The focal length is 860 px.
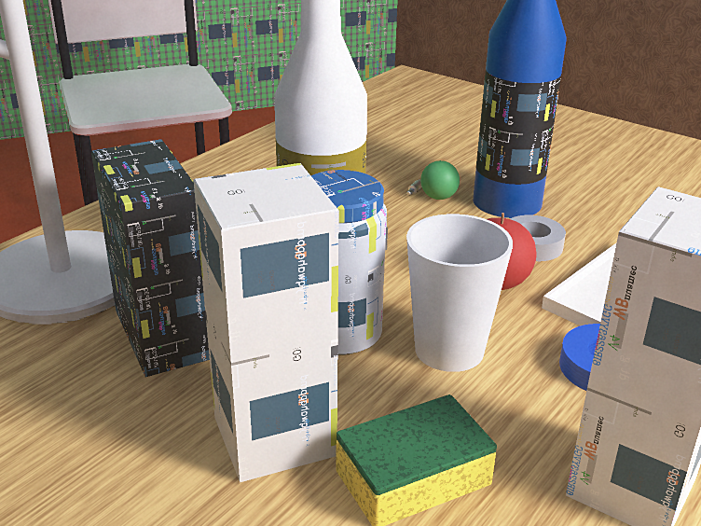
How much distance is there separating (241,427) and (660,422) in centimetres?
26.1

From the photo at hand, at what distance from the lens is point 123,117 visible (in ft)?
7.66

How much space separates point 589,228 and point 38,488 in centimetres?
59.3

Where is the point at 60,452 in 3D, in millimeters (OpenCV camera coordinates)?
(-206, 134, 611)

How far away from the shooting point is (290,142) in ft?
2.27

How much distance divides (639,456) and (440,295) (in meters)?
0.19

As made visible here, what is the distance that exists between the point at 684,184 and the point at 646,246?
0.58 meters

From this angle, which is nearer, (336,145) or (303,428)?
(303,428)

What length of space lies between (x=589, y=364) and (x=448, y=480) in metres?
0.18

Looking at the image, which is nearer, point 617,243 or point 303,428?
point 617,243

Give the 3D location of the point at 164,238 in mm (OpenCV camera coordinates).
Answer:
(-136, -18, 630)

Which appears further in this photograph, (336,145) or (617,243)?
(336,145)

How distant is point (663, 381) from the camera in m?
0.50

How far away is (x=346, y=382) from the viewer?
681 millimetres

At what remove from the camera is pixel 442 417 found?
593 millimetres

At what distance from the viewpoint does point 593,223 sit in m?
0.91

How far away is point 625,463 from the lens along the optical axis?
0.54m

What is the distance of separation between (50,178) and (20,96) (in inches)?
3.00

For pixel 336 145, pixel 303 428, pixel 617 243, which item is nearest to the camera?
pixel 617 243

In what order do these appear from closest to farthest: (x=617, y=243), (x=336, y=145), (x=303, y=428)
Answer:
(x=617, y=243) < (x=303, y=428) < (x=336, y=145)

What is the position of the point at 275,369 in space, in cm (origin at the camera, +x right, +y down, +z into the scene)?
(-4.8, 6.8, 55.0)

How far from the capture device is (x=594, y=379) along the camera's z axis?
0.53m

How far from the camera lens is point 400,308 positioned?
0.77 metres
